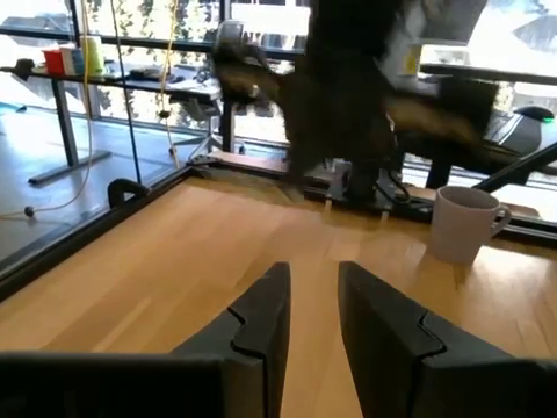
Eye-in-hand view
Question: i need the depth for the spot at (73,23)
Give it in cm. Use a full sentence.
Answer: The distance from the camera to the spot at (73,23) is 364.2 centimeters.

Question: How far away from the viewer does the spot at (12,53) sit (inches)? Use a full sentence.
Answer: The distance from the camera to the spot at (12,53) is 157.0 inches.

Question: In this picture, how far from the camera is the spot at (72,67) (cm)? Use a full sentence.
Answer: The camera sees the spot at (72,67) at a depth of 221.2 centimeters.

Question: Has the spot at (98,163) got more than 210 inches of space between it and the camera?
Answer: no

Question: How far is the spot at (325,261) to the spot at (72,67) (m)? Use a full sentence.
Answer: The spot at (325,261) and the spot at (72,67) sit about 2.290 meters from each other.

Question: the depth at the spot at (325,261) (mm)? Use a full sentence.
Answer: Looking through the camera, the spot at (325,261) is about 569 millimeters away.

